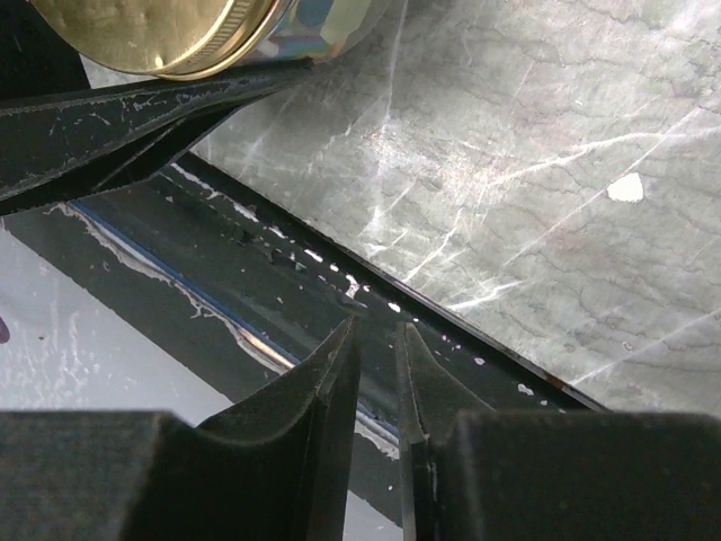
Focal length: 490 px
Now find how far the surface at column 247, row 344 is from the surface at column 690, row 262. In cm, please. Answer in JSON. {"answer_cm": 19.9}
How much distance separates the camera from the surface at column 388, row 388, in cm? Answer in JSON. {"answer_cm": 22.3}
Give the depth of the surface at column 247, row 344 relative to the camera. In cm, please. Answer in JSON. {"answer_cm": 25.6}
Tell which is farther away: the surface at column 367, row 420 or the surface at column 690, row 262. Answer in JSON. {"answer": "surface at column 367, row 420"}
Depth reading at the surface at column 670, row 237, in cm? Answer in JSON. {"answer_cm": 14.3}
distance camera the surface at column 165, row 361
In cm, please. Answer in JSON. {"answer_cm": 30.3}
What's the as-the-crow-flies distance from the surface at column 388, row 388 to the surface at column 670, row 237, in cm? Answer in JSON. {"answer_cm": 13.2}
